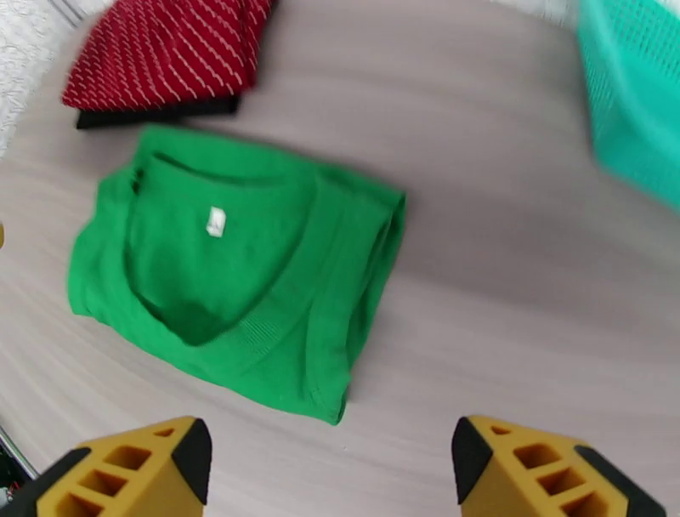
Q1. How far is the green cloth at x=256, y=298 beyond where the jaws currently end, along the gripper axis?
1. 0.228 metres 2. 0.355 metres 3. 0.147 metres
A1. 3.

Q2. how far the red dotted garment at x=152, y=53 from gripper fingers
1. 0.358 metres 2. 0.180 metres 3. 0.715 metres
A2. 1.

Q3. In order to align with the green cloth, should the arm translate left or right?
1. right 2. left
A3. 2.

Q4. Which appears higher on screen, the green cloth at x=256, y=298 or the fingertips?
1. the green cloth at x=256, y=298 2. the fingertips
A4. 1.

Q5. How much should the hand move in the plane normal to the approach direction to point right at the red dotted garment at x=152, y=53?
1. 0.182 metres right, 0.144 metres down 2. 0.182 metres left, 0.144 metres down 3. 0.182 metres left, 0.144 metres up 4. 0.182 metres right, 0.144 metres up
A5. 3.

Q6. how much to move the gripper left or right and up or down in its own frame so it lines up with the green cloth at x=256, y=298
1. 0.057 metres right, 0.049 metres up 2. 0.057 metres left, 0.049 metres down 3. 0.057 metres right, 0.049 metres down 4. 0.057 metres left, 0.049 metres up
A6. 2.

